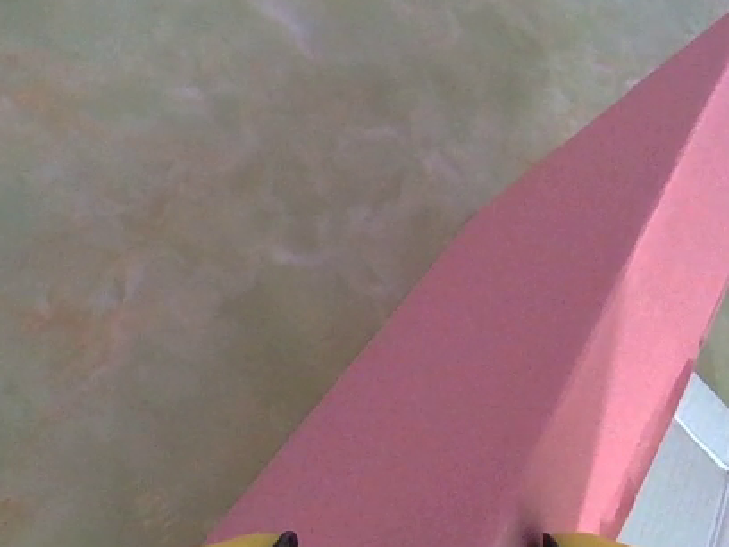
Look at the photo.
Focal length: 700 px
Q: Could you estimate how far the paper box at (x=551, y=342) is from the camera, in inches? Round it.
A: Around 5 inches.
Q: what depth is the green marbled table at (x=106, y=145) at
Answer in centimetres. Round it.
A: Somewhere near 22 centimetres.
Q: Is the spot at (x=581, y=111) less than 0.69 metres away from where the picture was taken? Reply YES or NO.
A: YES.
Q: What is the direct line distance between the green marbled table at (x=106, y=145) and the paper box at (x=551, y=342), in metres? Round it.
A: Just about 0.16 metres.
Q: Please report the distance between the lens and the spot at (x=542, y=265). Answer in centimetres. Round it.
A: 15 centimetres from the camera.
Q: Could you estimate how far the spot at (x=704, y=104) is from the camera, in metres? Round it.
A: Roughly 0.15 metres.
